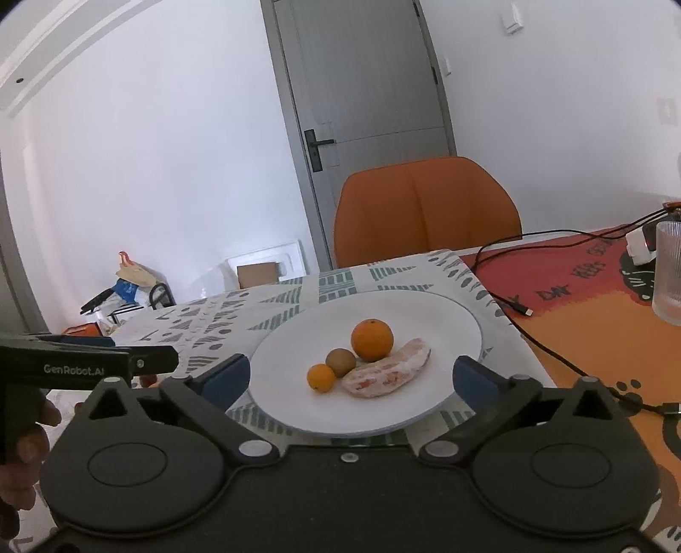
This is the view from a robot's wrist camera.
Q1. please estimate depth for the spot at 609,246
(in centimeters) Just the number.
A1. 42.0

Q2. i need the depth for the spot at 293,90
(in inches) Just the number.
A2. 57.9

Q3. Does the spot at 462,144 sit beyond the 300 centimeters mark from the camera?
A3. no

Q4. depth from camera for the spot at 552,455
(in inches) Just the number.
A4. 1.8

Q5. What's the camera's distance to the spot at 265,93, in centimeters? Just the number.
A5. 147.4

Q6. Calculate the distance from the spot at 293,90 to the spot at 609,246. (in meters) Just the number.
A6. 1.618

